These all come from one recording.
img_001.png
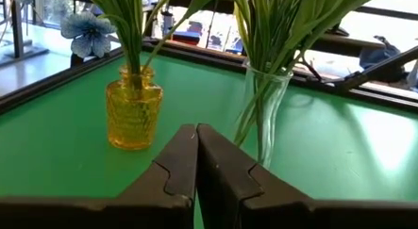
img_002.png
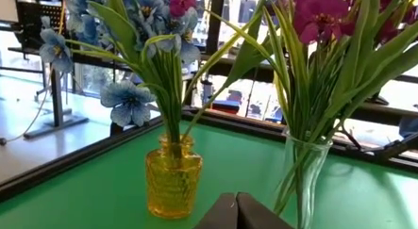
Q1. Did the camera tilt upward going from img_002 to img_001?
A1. no

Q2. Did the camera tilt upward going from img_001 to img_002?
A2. yes

